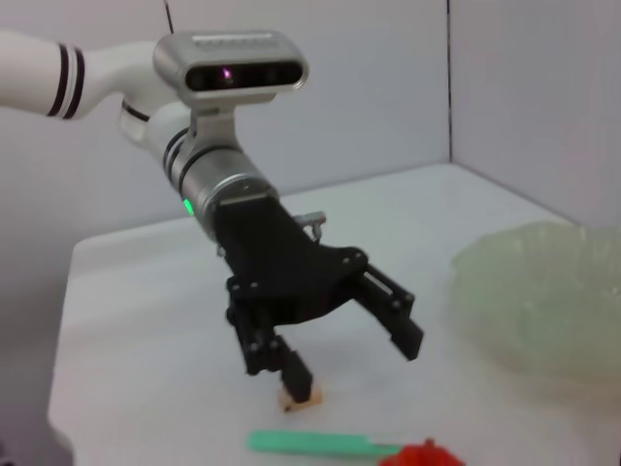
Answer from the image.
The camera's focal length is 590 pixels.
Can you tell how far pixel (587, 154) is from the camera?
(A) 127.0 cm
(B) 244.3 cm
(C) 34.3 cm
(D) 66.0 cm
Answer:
(D)
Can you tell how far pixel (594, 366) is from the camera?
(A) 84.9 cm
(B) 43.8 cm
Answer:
(B)
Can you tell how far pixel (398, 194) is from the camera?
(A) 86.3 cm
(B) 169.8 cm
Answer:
(A)
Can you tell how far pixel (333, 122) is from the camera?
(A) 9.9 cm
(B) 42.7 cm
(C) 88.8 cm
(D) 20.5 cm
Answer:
(C)
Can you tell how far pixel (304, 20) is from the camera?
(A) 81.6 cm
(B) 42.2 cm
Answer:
(A)
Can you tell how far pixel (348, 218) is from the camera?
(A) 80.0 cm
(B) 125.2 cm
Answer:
(A)
